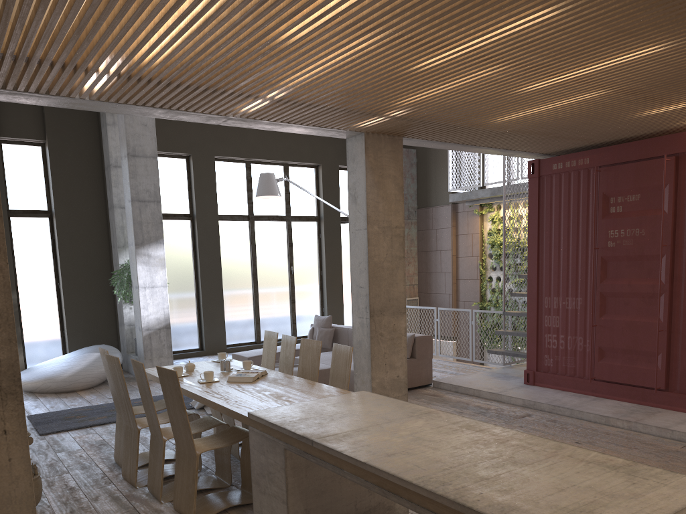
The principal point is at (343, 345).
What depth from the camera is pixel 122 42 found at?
3528mm

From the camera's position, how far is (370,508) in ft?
13.6

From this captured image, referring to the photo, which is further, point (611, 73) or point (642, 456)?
point (642, 456)

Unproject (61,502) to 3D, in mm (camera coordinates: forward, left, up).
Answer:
(4955, 2376, -1324)

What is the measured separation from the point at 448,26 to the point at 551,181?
485 cm

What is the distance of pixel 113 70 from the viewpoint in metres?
3.99

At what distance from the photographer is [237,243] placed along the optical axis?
13243mm

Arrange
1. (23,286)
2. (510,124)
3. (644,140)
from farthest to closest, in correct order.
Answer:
1. (23,286)
2. (644,140)
3. (510,124)

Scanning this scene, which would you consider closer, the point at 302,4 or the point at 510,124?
the point at 302,4

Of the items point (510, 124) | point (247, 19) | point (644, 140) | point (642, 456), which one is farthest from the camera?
point (644, 140)

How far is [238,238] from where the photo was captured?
1325 centimetres

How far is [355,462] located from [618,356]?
537cm

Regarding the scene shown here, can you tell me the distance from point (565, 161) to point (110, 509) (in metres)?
6.61

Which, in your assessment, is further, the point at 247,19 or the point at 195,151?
the point at 195,151

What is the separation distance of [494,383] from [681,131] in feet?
12.8

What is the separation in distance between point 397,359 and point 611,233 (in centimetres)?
306

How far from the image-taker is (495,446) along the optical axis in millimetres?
3150

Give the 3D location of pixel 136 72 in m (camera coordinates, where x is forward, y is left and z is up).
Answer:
(4.03, 1.41, 1.88)

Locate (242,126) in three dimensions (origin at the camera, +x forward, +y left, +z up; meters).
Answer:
(5.65, 0.96, 2.11)

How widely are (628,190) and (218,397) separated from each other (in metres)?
5.35

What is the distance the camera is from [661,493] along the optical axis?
8.08ft

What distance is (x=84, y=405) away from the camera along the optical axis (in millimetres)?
8477

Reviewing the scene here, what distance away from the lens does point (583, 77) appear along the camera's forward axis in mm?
4495
